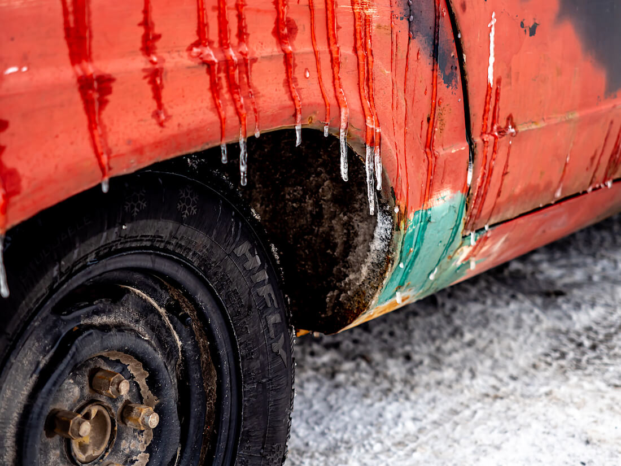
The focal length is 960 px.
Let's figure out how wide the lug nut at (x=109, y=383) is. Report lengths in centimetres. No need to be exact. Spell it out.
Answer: Two centimetres.
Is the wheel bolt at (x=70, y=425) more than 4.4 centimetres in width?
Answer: No.
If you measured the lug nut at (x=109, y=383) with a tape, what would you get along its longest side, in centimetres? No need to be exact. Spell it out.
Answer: Four centimetres.
